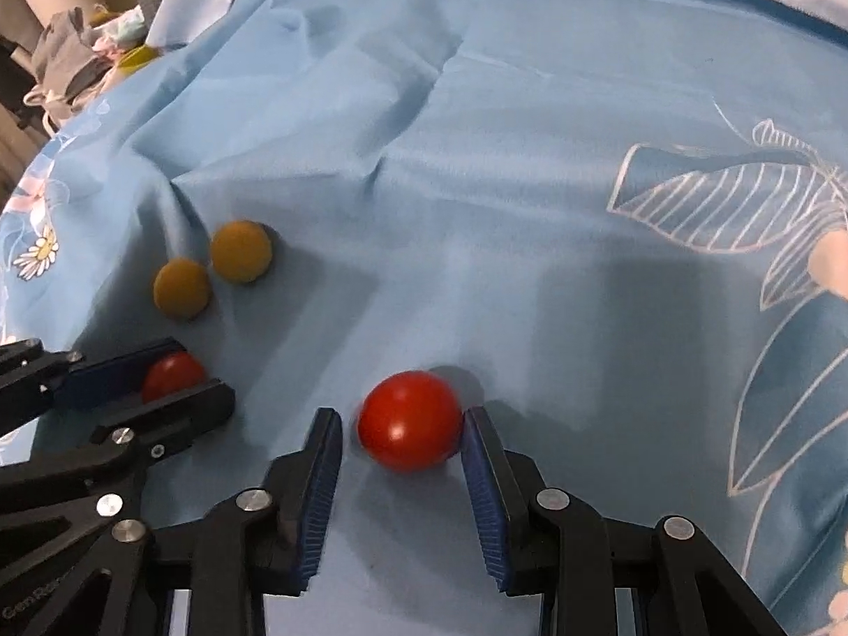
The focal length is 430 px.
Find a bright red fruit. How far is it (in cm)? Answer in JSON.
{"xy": [410, 420], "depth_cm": 10.5}
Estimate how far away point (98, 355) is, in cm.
14.7
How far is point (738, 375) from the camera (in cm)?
10.6
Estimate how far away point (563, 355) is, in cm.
12.8
